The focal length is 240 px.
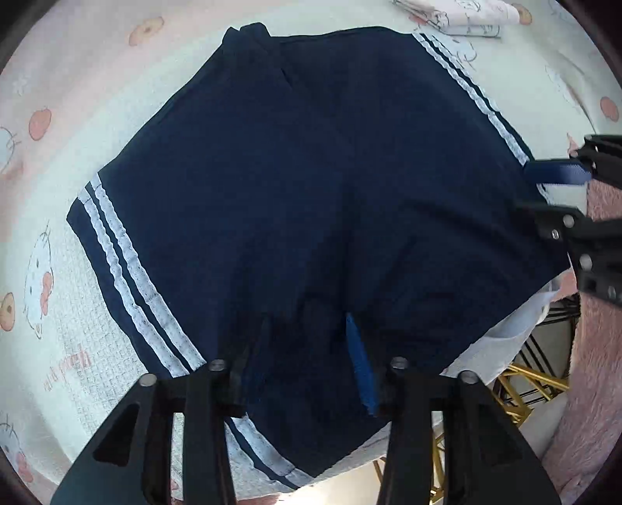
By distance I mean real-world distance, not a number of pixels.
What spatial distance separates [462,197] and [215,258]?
14.4 centimetres

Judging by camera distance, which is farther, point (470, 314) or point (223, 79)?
point (223, 79)

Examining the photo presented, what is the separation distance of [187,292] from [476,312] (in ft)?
0.53

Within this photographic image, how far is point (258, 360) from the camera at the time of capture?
0.09 meters

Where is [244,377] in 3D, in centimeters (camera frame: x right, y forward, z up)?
(-2.2, 7.3, -4.0)

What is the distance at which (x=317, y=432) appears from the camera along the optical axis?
101mm

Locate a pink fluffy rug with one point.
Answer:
(599, 349)

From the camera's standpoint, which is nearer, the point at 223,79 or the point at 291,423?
the point at 291,423

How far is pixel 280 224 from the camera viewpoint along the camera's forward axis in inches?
4.82

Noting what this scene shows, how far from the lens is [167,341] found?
11.1 cm

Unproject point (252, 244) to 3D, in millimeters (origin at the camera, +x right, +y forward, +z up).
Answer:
(-29, 121, 8)

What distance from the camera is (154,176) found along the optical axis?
0.437 feet

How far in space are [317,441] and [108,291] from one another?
15.9 cm

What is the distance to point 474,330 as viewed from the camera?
4.20 inches

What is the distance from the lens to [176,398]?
6.4 centimetres

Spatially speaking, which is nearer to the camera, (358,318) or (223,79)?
(358,318)

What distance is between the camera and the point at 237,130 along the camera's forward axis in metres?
0.14

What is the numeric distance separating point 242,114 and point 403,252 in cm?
13.6

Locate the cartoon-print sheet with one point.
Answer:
(58, 318)
